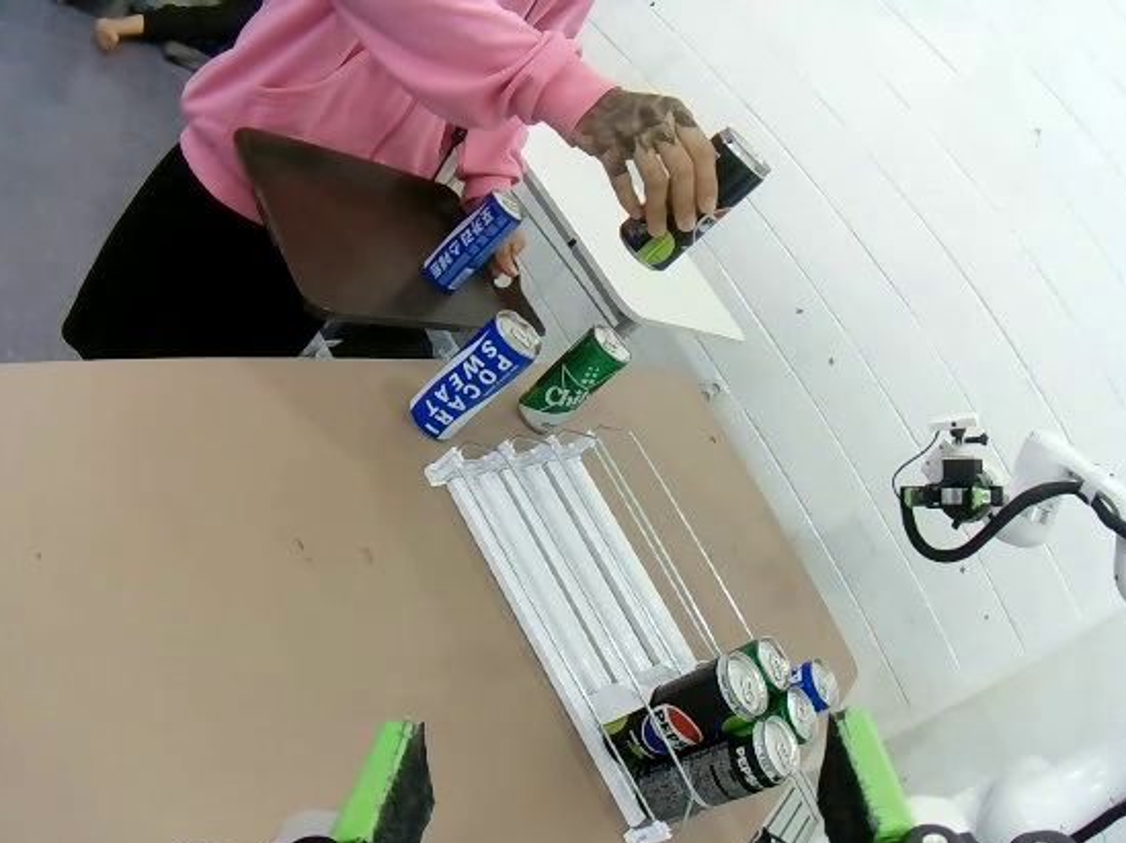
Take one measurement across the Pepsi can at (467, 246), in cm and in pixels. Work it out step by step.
Actual size ≈ 13.1 cm
Edge pixels: (435, 282), (513, 198)
Size in the image = √((513 − 435)² + (282 − 198)²) = 115 px
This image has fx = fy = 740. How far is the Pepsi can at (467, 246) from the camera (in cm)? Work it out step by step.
Depth = focal length × actual size / size in the image = 740 × 13.1 / 115 = 84.3 cm
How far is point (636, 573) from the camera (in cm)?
78.0
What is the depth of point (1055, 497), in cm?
85.8
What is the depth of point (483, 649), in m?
0.584
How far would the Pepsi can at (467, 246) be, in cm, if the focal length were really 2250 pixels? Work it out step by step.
Depth = focal length × actual size / size in the image = 2250 × 13.1 / 115 = 256.3 cm
